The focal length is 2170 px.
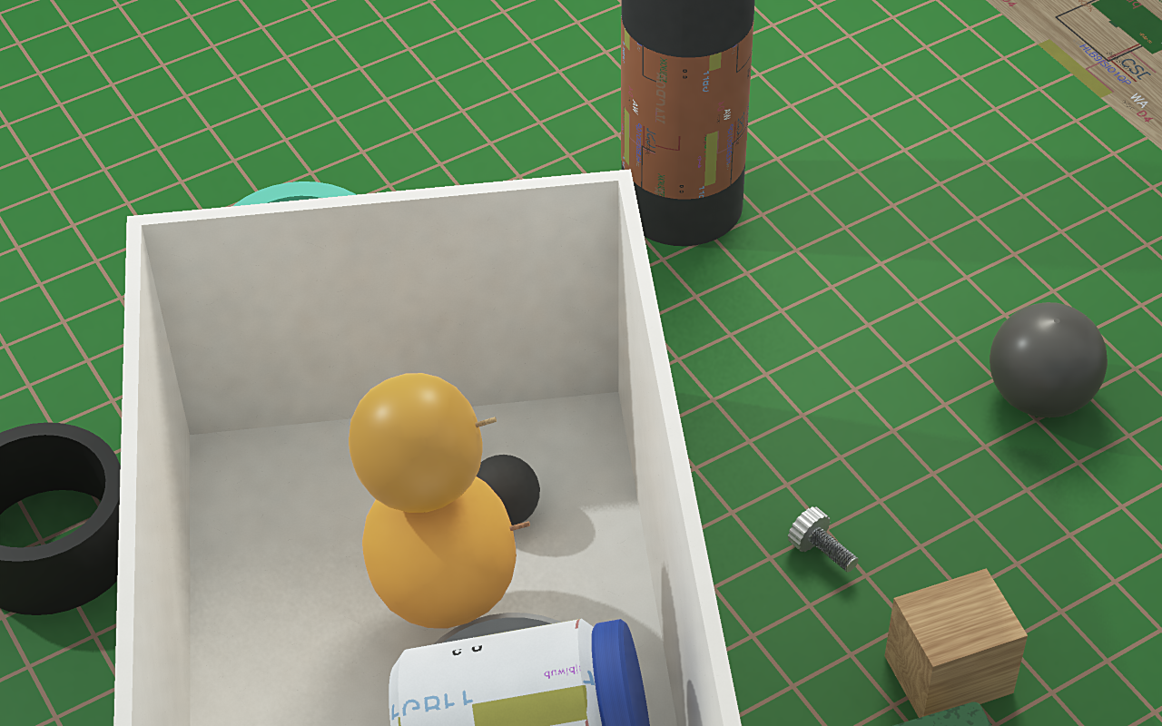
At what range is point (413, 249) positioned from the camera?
1143mm

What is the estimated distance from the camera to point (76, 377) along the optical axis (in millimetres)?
1266

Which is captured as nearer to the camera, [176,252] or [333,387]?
[176,252]

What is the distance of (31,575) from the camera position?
112.8cm

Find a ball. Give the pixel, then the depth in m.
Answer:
(1048, 359), 1.189 m

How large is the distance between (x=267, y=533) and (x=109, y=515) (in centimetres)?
9.0

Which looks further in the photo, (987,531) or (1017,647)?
(987,531)

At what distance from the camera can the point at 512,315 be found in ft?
3.905

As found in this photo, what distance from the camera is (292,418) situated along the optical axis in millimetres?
1232

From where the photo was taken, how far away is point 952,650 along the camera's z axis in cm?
106.9

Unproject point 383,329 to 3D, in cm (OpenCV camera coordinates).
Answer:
(-10.8, -1.8, 118.6)

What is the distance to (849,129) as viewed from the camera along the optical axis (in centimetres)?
139.9

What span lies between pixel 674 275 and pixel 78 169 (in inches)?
15.33

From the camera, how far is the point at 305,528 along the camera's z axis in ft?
3.891

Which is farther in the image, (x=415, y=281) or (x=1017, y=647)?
(x=415, y=281)

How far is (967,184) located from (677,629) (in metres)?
0.440

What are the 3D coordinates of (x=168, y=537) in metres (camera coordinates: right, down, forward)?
(-0.207, 0.088, 1.091)

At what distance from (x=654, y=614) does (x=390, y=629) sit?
0.139 metres
